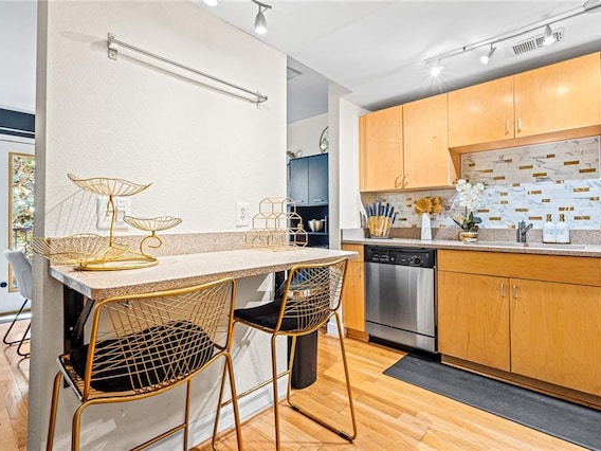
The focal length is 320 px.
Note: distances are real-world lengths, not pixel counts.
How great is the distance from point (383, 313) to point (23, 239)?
14.7 ft

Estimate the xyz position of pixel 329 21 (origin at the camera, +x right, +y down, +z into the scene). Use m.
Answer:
(0.18, -1.25, 1.96)

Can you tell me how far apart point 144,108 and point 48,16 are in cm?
44

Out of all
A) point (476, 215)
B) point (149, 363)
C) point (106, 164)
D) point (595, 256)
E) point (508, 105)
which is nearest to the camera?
point (149, 363)

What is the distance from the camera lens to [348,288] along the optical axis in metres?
3.06

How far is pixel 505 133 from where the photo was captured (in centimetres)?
239

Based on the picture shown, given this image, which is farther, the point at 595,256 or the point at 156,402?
the point at 595,256

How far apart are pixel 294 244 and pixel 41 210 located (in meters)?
1.26

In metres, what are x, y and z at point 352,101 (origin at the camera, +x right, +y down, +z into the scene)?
(0.53, -1.25, 3.21)

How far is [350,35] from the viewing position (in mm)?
2133

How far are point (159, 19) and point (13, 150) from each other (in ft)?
12.4

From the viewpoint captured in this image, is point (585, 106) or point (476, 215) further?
point (476, 215)

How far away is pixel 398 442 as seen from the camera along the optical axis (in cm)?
162

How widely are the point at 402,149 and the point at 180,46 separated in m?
2.07

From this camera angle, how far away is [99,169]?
4.59 feet

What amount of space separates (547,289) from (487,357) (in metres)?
0.63

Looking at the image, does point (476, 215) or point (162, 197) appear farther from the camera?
point (476, 215)

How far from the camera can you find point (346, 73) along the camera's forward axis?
105 inches

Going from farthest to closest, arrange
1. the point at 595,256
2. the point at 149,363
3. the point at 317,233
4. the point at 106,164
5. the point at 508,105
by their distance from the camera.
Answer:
1. the point at 317,233
2. the point at 508,105
3. the point at 595,256
4. the point at 106,164
5. the point at 149,363

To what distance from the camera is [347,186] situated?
3163 millimetres

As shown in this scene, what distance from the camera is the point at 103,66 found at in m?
1.42

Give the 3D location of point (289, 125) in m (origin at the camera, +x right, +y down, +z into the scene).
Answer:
(-0.16, -1.51, 4.82)

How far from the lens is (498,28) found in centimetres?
199
